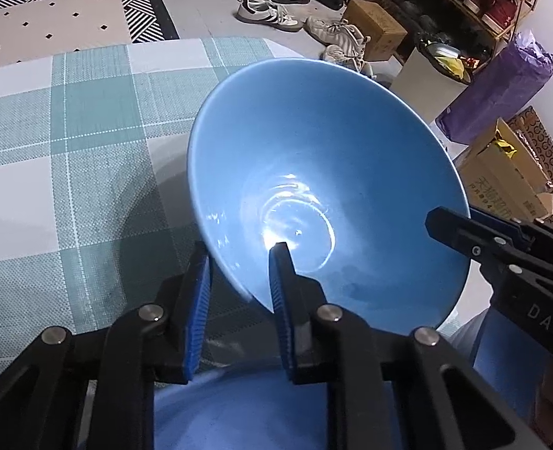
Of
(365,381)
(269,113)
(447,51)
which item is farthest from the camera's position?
(447,51)

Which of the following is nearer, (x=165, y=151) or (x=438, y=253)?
(x=438, y=253)

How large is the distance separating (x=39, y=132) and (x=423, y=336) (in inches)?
10.58

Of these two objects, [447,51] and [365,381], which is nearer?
[365,381]

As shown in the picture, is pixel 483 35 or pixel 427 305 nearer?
pixel 427 305

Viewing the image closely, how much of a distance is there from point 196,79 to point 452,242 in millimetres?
249

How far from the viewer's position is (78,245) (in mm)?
178

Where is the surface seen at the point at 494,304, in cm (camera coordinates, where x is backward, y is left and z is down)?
(-13.0, -10.9, 4.5)

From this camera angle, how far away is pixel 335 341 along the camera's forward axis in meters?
0.072

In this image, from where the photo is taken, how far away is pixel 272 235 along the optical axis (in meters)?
0.197

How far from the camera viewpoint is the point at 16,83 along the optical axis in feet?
0.631

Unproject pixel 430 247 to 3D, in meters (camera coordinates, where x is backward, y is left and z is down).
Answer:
(-0.183, -0.097, 0.017)

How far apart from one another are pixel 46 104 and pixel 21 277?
0.483 ft

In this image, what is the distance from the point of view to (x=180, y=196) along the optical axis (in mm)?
217

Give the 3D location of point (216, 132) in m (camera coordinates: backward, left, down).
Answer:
(-0.144, 0.028, -0.044)

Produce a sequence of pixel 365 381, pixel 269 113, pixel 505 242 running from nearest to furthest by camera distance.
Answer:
1. pixel 365 381
2. pixel 505 242
3. pixel 269 113

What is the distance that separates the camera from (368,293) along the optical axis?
0.610 ft

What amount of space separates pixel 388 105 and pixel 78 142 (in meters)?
0.225

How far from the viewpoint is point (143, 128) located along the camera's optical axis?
227mm

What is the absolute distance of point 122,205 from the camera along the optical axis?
0.199 meters

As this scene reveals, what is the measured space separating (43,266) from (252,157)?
0.152 m

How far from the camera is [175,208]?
21.3cm

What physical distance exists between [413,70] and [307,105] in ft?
4.035
